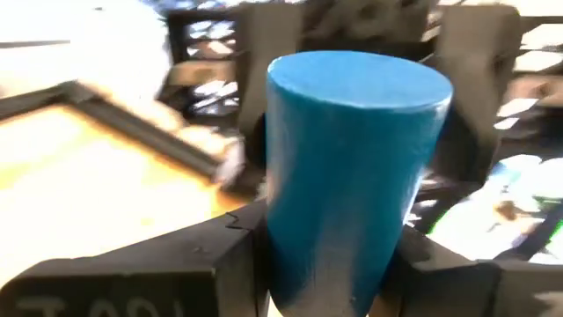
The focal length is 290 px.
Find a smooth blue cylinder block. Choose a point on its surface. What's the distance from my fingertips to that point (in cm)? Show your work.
Where the fingertips would meet: at (310, 211), depth ≈ 11.0 cm
Smooth blue cylinder block: at (353, 167), depth ≈ 5.2 cm
Ahead = object depth - fingertip depth = 5.2 - 11.0 = -5.8 cm
Right of the fingertips ≈ 0.3 cm
Down from the fingertips ≈ -1.8 cm
Distance = √(ahead² + right² + down²) = √((-5.8)² + 0.3² + (-1.8)²) = 6.1 cm
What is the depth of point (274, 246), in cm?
7.2
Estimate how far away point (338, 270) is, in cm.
6.6
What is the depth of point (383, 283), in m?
0.07
